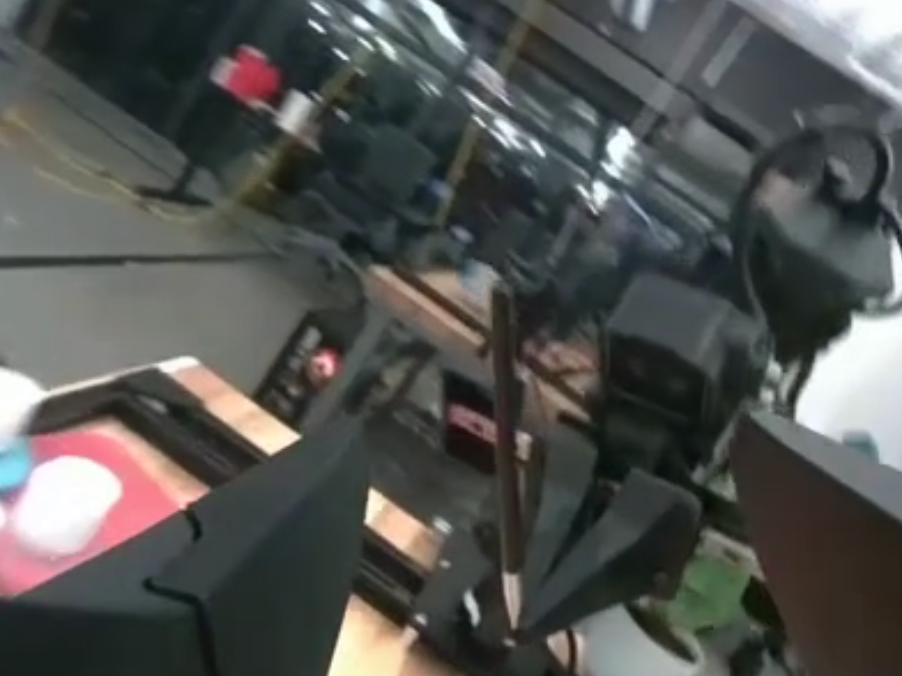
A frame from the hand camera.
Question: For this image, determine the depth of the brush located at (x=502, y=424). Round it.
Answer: The camera sees the brush located at (x=502, y=424) at a depth of 12 in.

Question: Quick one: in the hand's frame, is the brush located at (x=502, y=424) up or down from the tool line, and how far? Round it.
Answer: The up/down move of the end effector in its own frame that lines it up with the brush located at (x=502, y=424) is 4 in down.

